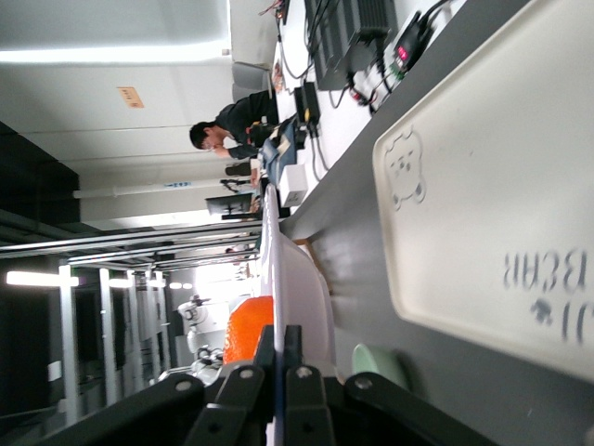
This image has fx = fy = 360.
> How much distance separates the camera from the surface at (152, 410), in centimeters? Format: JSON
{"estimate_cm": 10.1}
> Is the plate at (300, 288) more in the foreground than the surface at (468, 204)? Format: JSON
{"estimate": true}
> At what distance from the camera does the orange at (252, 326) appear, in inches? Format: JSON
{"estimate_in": 8.0}
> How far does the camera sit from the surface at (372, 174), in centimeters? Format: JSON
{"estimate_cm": 60.1}
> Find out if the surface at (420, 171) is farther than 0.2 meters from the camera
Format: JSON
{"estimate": true}
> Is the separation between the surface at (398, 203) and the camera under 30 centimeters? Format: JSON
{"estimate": false}
